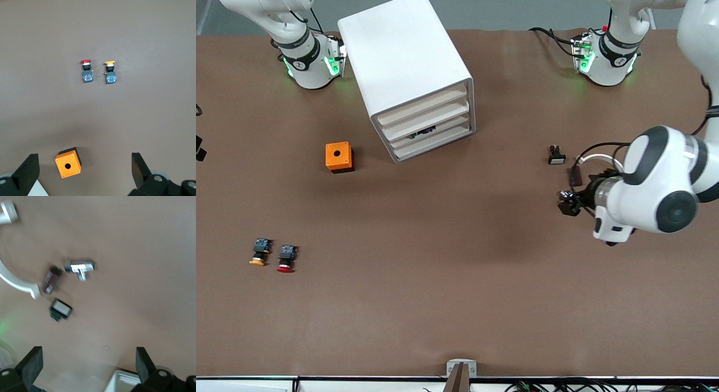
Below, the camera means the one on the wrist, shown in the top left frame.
Is the orange-capped button @ column 110, row 70 right of the gripper or left of it? Format: JSON
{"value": "right"}

Would the orange box @ column 68, row 162 remain out ahead of the end effector after it moves 26 cm forward? Format: JSON
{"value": true}

The orange box @ column 68, row 162, relative to the gripper: left side or right side? Format: JSON
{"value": "left"}

Give the along-axis distance from the fingertip plane to the red button @ column 86, row 69. I need it in centimetres. A rough figure will do. Format: JSON
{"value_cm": 42}

